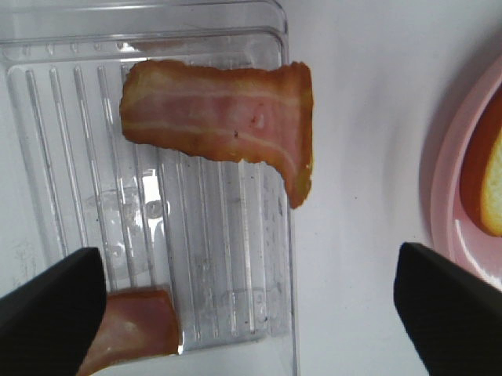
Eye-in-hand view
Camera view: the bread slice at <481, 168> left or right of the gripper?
It's right for the bread slice at <481, 168>.
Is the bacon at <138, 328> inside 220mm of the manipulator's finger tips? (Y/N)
Y
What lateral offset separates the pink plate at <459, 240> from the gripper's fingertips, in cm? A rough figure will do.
13cm to the right, roughly.
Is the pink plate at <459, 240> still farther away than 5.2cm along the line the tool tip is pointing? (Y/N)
Y
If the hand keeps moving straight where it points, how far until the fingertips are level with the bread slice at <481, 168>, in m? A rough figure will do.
0.10m forward.
